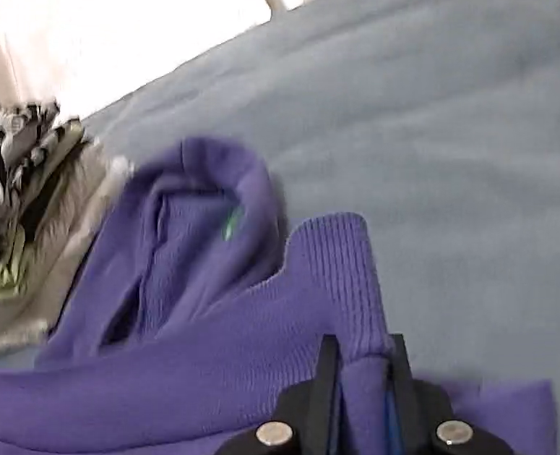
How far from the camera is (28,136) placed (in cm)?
47.1

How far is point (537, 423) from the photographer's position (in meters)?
0.167

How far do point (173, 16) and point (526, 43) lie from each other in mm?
1015

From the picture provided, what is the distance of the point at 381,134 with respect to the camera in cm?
42.8

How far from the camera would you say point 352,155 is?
42.2cm

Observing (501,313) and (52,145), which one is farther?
(52,145)

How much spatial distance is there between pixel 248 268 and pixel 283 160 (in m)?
0.168

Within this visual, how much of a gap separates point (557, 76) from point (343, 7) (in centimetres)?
57.6

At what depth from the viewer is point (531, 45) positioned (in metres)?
0.430

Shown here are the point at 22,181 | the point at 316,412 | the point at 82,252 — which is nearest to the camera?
the point at 316,412

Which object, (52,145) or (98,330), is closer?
(98,330)

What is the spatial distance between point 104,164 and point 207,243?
0.312 m

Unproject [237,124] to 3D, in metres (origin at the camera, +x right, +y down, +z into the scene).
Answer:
(-0.061, -0.141, 0.604)

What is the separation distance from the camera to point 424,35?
56.5 cm

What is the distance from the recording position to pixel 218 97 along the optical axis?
0.734 meters

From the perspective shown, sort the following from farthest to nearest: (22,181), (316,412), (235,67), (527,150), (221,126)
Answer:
(235,67)
(221,126)
(22,181)
(527,150)
(316,412)

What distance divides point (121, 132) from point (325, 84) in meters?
0.467

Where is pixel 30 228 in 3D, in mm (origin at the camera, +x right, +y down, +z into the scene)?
(-296, 1, 464)

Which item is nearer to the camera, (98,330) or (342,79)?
(98,330)

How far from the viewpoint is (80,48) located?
1.222 metres

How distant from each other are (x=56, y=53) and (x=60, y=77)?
0.274 feet

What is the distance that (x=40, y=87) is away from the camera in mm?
1308

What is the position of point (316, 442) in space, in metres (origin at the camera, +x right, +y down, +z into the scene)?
(0.006, 0.042, 0.081)
